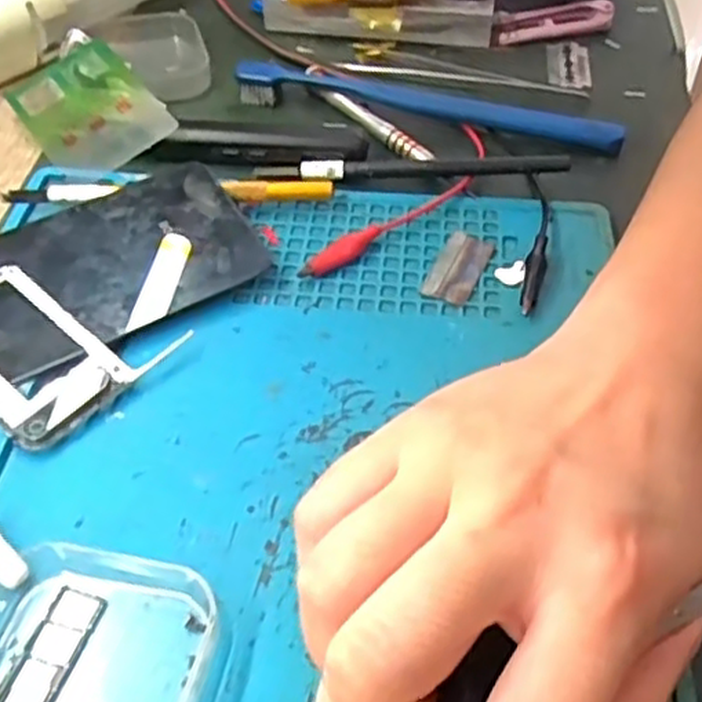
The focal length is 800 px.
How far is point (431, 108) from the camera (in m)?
0.378
